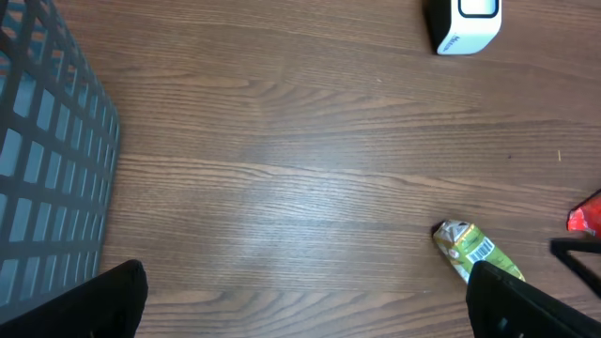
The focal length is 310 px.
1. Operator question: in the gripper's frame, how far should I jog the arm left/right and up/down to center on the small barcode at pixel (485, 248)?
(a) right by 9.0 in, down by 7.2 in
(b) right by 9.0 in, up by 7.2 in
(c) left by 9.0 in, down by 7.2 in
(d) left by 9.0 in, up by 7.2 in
a
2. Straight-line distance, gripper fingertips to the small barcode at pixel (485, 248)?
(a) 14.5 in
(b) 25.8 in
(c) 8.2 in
a
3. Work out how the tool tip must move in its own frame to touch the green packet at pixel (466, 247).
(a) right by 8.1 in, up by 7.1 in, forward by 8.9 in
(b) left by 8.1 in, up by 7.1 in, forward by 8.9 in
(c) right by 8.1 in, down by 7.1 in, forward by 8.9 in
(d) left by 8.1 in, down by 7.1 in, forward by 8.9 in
c
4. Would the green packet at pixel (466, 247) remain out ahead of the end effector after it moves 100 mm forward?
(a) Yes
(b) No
a
